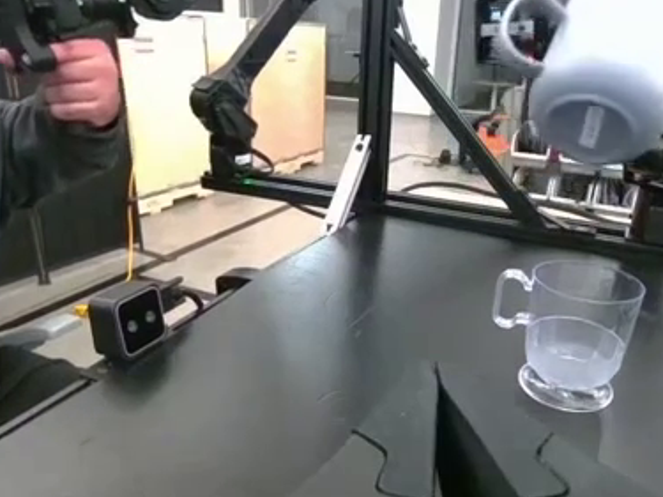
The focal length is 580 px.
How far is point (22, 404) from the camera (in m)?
0.743
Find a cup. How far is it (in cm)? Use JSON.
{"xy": [594, 329], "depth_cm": 37.2}
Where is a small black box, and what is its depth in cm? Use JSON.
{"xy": [128, 312], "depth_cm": 41.0}
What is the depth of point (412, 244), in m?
0.681
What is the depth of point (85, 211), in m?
2.629
